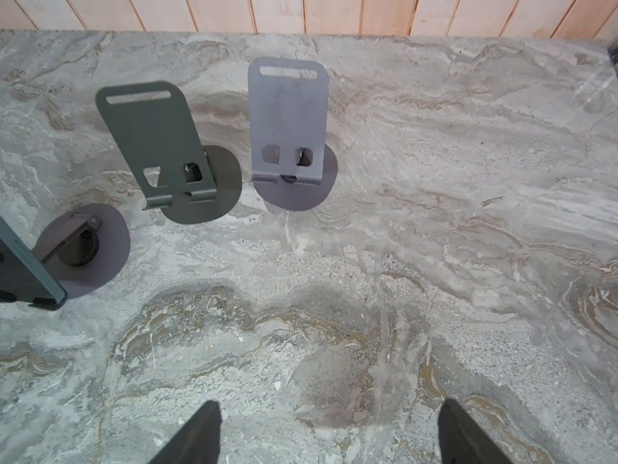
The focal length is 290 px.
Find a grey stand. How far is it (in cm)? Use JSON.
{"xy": [295, 166], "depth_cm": 23.8}
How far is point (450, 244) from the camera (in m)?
0.271
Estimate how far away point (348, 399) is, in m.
0.227
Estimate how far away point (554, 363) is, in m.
0.238
